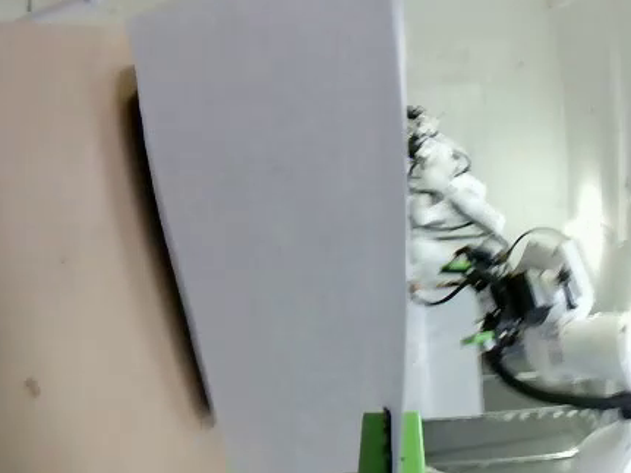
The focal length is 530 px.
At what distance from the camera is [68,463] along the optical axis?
1.081 ft

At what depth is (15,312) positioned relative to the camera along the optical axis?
1.011ft

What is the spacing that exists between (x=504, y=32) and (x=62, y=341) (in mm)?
5459

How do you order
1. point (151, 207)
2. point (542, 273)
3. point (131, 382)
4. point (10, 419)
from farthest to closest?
point (542, 273) > point (151, 207) > point (131, 382) > point (10, 419)

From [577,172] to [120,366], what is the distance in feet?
17.128

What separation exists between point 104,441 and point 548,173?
5.374m

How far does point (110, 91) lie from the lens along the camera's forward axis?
438mm

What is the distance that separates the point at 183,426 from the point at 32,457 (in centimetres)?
22.5

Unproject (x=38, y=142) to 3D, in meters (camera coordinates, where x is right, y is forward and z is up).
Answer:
(-0.201, 0.345, 0.070)

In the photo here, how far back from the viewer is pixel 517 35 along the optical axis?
488.7cm

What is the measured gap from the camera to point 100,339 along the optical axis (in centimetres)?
39.8

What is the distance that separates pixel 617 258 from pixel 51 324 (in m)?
4.506

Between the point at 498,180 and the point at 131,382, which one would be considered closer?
the point at 131,382

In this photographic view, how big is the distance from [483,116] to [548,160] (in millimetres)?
803

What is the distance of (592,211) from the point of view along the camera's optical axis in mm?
4570

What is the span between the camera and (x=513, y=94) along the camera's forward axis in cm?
501.4

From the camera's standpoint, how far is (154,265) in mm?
495

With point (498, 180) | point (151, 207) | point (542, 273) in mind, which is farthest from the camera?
point (498, 180)

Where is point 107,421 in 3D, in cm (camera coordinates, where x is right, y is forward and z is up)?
(-17.1, 38.7, -14.5)

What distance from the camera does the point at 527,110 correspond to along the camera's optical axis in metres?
5.004

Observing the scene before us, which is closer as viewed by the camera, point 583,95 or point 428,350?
point 428,350

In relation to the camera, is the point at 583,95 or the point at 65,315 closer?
the point at 65,315

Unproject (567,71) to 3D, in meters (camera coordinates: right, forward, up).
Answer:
(2.429, 4.633, 1.675)
